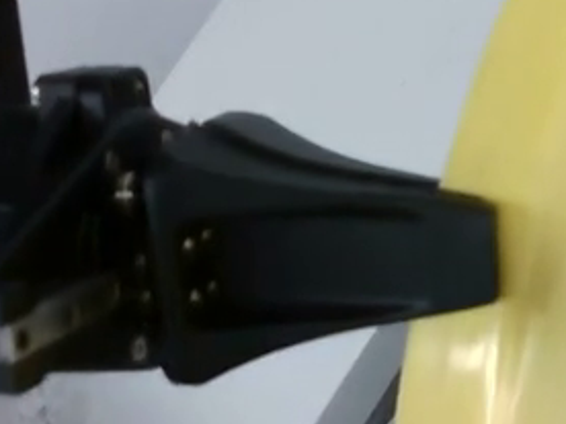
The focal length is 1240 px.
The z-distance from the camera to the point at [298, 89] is 1057 mm.
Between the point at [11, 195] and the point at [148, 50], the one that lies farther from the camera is the point at [148, 50].
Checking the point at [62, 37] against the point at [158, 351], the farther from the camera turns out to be the point at [62, 37].
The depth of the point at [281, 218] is 260 mm.
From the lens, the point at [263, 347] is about 264 mm away.
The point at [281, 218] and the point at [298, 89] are 804 mm apart.
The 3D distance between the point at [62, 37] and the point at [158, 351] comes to 1048 mm.
